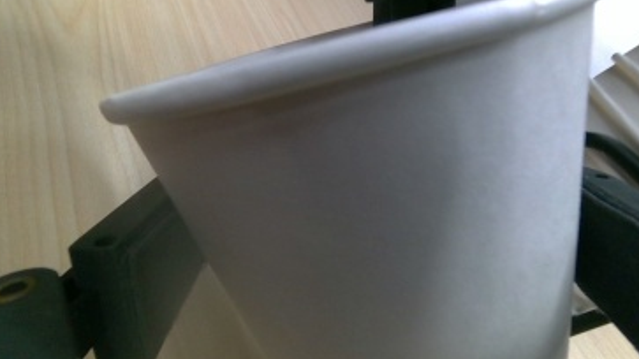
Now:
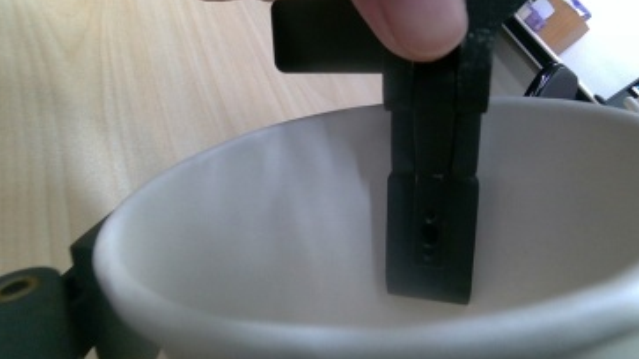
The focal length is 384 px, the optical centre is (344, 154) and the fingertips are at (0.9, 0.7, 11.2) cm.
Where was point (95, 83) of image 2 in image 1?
[94, 55]
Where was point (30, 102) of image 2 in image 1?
[31, 70]
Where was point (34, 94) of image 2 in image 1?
[34, 61]
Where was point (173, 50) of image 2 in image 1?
[169, 24]
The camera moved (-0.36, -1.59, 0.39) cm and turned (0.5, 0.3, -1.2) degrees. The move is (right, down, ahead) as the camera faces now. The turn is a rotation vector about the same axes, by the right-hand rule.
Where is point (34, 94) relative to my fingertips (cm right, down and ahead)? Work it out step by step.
Same point in image 1: (34, 61)
Lens distortion: small
Corrected for the turn = (34, 61) rotated by (-0.5, -0.3, 1.2) degrees = (33, 58)
Disparity in y = 58 - 94 = -36 px
Pixels from centre = 58 - 154 = -96 px
Depth = (focal length × move down - pixels from centre × move ahead) / disparity = (384 × (-1.59) - (-96) × 0.39) / (-36) = (-610.56 - (-37.44)) / (-36) = -573.12 / (-36) = 15.9 cm
Right of the camera ≈ -13.0 cm
Down from the camera ≈ -2.5 cm
Offset = (right, down, depth) - fingertips = (-13.0, -2.5, 15.9) - (0.9, 0.7, 11.2) = (-13.9, -3.2, 4.7) cm
Between the fingers? no
